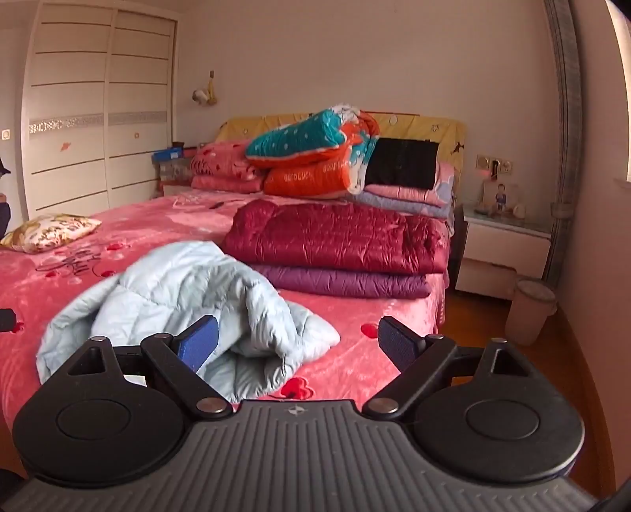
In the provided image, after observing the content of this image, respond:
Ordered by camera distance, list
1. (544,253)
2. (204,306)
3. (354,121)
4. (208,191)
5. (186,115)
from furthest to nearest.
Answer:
(186,115), (208,191), (354,121), (544,253), (204,306)

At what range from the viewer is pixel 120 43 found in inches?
73.68

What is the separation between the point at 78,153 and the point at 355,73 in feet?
7.840

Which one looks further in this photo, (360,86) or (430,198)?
(360,86)

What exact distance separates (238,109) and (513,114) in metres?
2.127

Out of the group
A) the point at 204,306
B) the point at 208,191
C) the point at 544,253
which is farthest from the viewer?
the point at 208,191

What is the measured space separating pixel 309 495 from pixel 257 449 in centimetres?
1.4

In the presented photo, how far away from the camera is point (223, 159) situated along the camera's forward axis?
1.872m

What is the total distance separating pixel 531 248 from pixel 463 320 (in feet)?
1.754

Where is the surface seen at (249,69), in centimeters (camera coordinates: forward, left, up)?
(209.8, 45.6, 156.3)

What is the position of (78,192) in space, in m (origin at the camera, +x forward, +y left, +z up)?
(2.012, 2.009, 0.554)

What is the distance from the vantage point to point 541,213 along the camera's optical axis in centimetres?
138.6

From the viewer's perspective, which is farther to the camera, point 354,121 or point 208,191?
point 208,191

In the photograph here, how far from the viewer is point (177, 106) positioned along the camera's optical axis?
264.5cm

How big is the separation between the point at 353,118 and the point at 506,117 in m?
0.974

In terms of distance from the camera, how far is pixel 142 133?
8.113 feet

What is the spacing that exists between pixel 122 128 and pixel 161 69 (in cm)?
79.7

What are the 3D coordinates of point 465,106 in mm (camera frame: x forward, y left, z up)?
(1443, -997, 907)

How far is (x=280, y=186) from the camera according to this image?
1623mm

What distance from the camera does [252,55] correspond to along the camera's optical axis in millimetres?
2038

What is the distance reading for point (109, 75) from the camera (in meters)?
1.930

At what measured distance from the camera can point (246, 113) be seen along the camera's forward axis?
2.254 m

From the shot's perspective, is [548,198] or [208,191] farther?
[208,191]
